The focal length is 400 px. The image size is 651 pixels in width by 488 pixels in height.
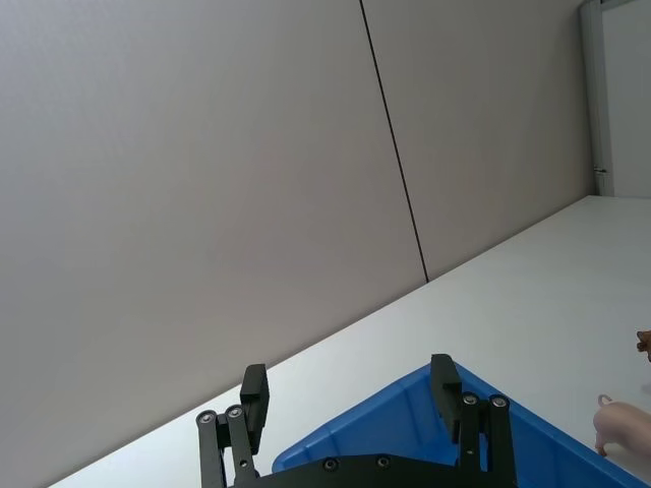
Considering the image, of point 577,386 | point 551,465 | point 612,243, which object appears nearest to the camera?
point 551,465

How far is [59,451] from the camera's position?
43.7cm

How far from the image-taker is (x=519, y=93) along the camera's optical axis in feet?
2.190

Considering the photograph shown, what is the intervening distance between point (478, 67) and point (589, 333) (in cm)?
42.3

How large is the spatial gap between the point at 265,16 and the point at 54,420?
520 mm

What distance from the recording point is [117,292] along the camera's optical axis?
44.4 cm

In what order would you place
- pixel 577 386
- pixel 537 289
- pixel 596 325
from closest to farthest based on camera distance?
1. pixel 577 386
2. pixel 596 325
3. pixel 537 289

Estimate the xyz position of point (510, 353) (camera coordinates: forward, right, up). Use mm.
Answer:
(438, 201, -127)

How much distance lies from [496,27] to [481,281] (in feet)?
1.310

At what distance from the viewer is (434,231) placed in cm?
64.3

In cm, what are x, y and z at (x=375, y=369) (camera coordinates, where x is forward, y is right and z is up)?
(47.6, 5.8, -15.7)

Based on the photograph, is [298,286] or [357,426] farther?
[298,286]

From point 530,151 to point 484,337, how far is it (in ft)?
1.274

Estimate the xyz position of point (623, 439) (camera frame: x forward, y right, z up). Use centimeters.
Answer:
(28.4, 21.1, -14.4)

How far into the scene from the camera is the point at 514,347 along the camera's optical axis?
1.463 feet

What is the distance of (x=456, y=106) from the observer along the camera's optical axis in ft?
2.037

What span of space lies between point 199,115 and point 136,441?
38.4cm

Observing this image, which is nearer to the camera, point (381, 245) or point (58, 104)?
point (58, 104)

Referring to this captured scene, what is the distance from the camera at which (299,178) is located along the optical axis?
529 millimetres

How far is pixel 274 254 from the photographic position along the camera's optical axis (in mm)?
527

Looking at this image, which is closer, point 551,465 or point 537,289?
point 551,465

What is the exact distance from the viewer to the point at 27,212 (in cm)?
39.8

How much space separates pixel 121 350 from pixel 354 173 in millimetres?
367
